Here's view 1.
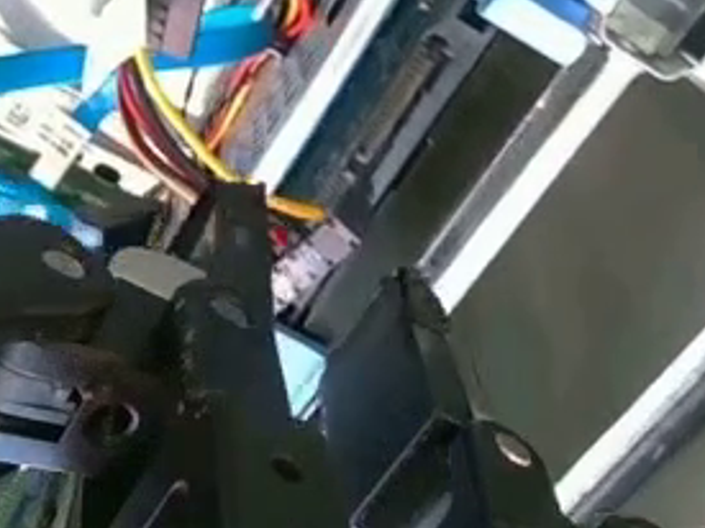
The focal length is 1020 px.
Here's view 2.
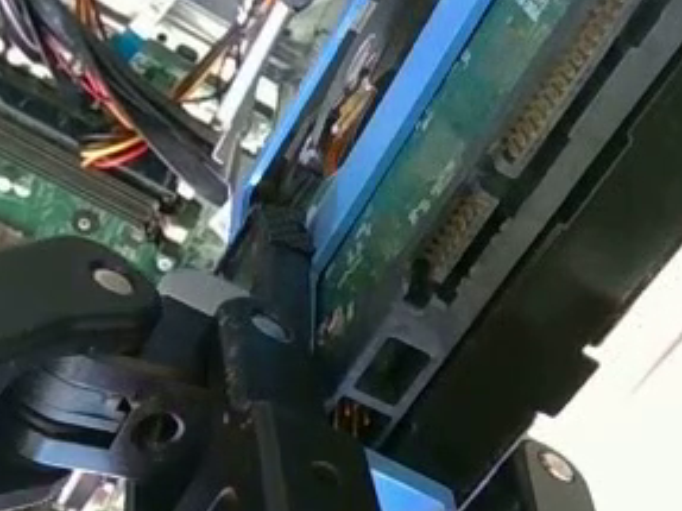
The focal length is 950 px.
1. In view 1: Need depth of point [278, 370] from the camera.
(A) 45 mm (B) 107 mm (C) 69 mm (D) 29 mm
B
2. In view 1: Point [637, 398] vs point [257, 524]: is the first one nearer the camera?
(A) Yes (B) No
B
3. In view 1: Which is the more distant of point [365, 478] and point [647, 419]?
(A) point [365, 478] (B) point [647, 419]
B
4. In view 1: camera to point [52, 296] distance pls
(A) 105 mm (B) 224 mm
A
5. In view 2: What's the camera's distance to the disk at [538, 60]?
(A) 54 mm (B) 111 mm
B
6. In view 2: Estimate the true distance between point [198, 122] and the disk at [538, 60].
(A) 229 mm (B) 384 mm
A
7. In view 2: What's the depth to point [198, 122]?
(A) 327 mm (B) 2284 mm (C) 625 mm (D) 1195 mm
A
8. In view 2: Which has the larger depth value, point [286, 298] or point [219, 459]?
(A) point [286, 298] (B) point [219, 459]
A
